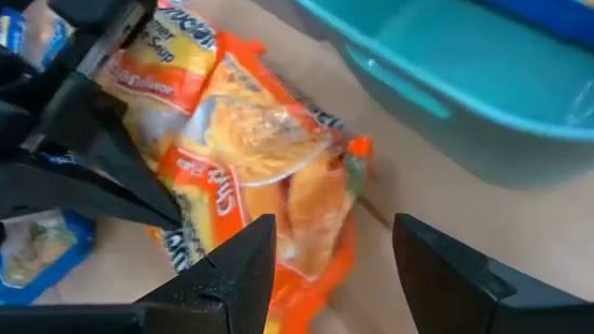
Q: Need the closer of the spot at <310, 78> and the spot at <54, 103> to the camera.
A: The spot at <54, 103>.
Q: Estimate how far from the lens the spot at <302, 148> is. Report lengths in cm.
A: 15 cm.
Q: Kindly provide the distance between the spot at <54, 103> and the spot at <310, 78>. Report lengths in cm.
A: 13 cm.
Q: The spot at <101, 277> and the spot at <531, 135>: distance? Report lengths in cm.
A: 24 cm.
